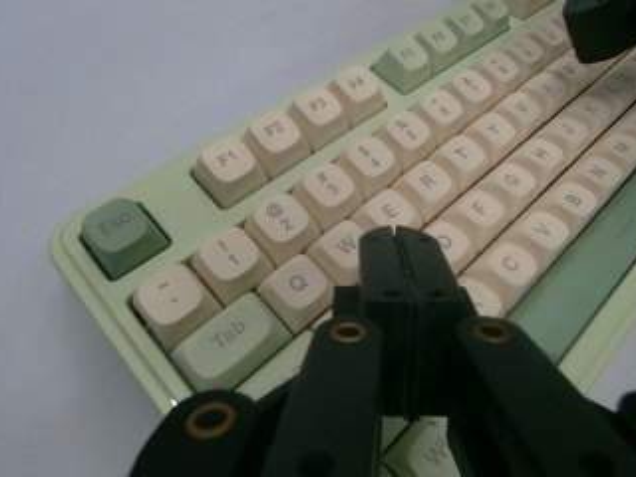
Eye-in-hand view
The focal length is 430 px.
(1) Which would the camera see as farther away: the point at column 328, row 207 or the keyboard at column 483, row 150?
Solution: The keyboard at column 483, row 150.
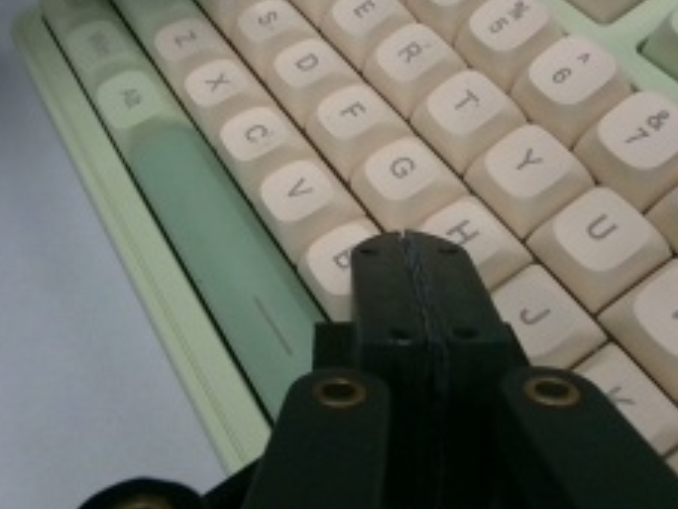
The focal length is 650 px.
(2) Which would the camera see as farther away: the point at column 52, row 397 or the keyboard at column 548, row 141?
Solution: The point at column 52, row 397.
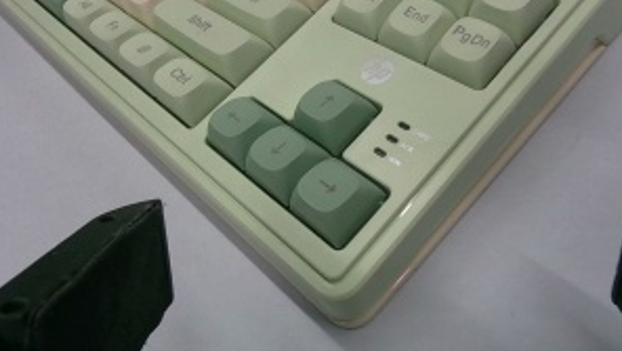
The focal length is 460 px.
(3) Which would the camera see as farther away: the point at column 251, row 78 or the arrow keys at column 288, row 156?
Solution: The point at column 251, row 78.
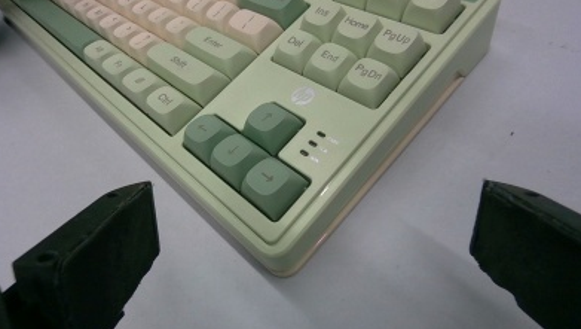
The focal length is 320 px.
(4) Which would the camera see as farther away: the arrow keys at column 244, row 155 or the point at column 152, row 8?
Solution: The point at column 152, row 8.
